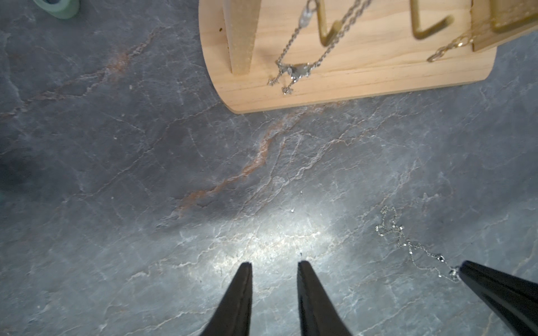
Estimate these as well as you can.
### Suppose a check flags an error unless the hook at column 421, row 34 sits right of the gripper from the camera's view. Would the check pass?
yes

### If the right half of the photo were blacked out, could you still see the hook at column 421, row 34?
no

